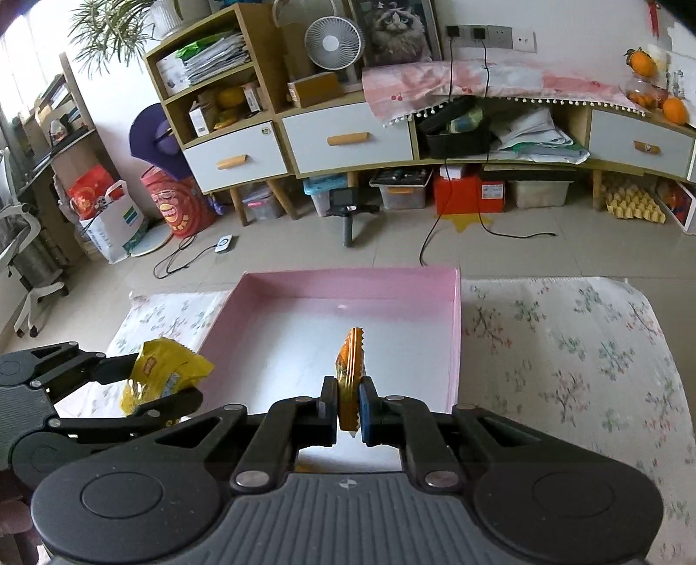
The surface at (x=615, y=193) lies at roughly 80.9cm from the camera.
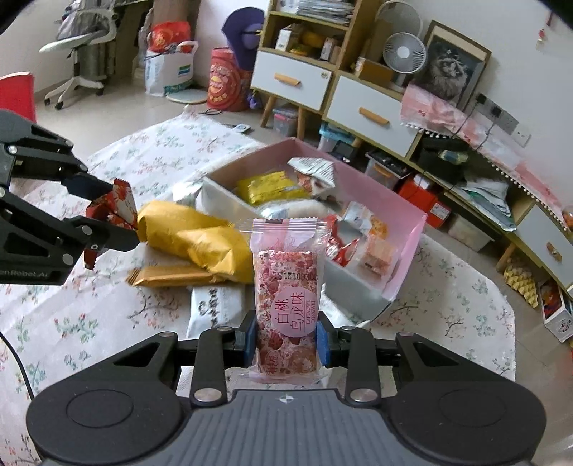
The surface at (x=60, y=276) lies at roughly 9.7cm from the camera.
